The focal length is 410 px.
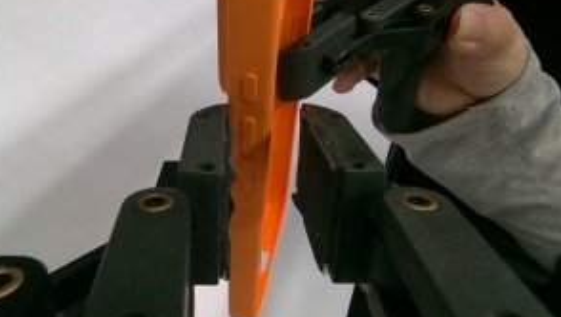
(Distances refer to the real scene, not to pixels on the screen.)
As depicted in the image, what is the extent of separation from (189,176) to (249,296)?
0.099 meters

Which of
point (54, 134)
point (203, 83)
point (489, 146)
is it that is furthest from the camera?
point (203, 83)

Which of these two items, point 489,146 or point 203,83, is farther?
point 203,83

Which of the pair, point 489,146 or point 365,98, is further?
point 365,98

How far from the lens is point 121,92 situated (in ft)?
0.990

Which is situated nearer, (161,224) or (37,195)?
(161,224)

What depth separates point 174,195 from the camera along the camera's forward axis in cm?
7.6

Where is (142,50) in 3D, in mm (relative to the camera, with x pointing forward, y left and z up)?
(344, 120, 94)

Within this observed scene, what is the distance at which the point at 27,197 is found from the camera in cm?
21.7

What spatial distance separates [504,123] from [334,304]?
0.161 m

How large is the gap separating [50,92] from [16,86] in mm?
21

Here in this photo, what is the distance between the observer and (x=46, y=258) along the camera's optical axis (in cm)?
20.4

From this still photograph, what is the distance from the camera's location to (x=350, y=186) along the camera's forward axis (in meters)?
0.083

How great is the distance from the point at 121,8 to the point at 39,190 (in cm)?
21.0

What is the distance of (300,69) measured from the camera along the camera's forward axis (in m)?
0.159

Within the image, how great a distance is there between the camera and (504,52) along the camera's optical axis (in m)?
0.232

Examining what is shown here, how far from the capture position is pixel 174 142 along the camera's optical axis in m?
0.302

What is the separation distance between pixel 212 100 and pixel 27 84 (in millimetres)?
147

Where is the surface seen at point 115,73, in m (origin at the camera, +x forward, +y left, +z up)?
(0.311, 0.130, 0.067)

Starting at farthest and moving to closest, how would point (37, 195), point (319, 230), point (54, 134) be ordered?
1. point (54, 134)
2. point (37, 195)
3. point (319, 230)

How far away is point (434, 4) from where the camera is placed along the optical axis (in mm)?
195

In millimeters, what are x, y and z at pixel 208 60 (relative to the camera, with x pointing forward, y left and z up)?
(390, 69, 95)

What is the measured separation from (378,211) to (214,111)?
0.171 feet
